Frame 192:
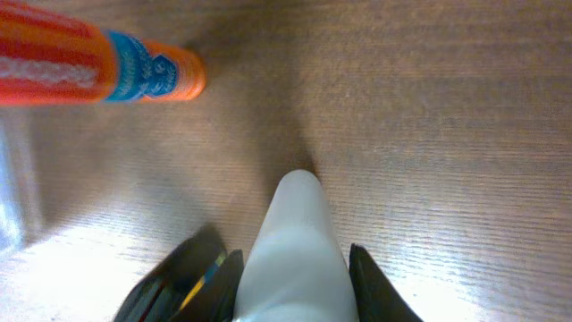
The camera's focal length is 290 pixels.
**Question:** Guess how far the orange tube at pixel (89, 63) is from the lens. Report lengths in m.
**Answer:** 0.091 m

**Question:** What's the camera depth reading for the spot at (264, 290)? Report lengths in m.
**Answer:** 0.072 m

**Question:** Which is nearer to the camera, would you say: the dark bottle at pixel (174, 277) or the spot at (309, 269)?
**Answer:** the spot at (309, 269)

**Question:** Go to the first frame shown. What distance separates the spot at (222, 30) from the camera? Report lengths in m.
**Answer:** 0.160 m

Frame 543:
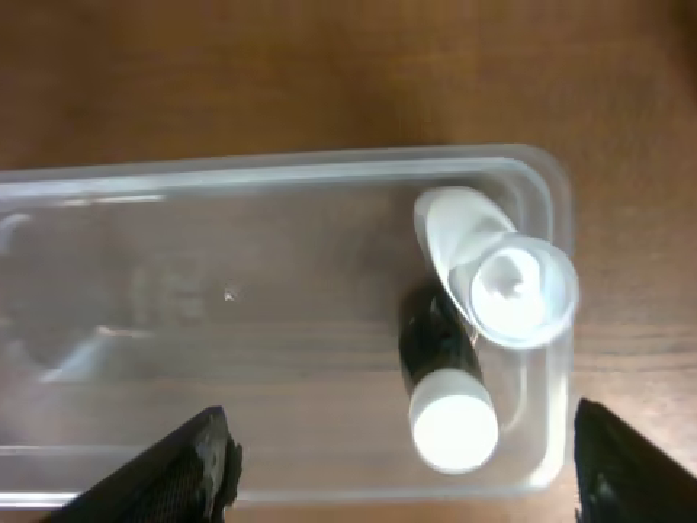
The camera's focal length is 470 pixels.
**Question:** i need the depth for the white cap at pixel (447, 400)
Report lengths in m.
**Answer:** 0.162 m

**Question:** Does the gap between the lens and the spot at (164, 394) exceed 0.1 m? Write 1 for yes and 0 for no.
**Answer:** 1

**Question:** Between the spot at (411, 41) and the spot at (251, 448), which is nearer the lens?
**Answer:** the spot at (411, 41)

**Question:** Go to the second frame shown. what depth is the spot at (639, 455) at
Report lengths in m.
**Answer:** 0.067 m

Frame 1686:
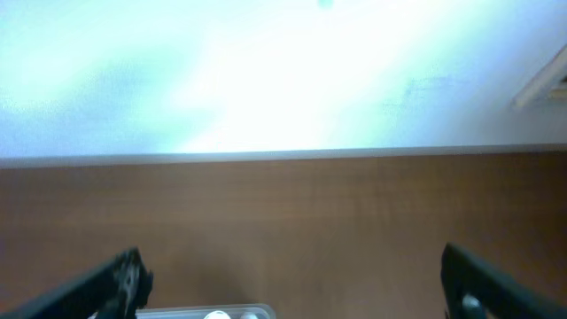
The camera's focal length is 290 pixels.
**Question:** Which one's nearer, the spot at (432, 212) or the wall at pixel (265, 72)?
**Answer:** the wall at pixel (265, 72)

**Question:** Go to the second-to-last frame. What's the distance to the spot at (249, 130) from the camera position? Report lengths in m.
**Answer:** 0.265 m

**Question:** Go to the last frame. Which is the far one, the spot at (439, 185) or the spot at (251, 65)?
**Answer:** the spot at (439, 185)

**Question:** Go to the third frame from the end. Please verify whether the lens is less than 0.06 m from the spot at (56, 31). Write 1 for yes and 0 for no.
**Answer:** 0

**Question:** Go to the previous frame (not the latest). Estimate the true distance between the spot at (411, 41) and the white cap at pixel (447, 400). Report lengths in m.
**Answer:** 0.186 m

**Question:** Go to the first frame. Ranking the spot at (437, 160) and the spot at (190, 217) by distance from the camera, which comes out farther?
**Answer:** the spot at (190, 217)

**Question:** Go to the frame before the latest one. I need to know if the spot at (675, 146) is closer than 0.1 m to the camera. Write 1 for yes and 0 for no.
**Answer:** 0

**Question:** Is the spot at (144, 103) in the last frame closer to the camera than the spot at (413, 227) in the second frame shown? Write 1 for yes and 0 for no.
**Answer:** 0

